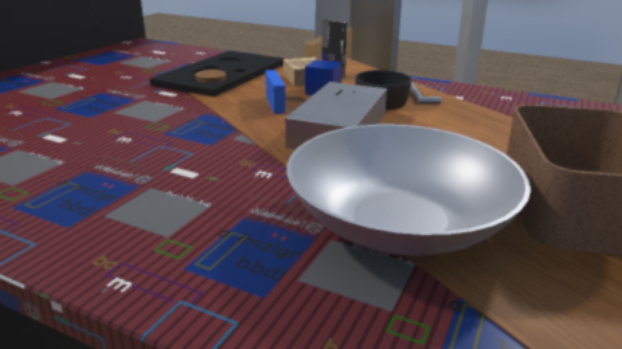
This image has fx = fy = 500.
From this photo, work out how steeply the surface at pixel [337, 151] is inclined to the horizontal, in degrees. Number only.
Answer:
56
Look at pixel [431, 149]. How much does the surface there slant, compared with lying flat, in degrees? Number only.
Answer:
55
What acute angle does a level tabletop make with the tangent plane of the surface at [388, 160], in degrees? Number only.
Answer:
43
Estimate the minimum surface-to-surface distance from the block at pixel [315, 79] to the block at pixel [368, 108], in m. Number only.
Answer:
0.039
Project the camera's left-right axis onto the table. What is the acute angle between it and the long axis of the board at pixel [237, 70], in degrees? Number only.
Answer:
63
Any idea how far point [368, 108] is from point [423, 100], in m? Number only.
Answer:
0.143
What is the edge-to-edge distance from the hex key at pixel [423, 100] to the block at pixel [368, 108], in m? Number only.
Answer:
0.064
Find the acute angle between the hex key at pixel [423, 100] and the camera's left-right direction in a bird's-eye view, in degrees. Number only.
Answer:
89
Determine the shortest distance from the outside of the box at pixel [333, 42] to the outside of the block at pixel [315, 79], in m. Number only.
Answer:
0.045
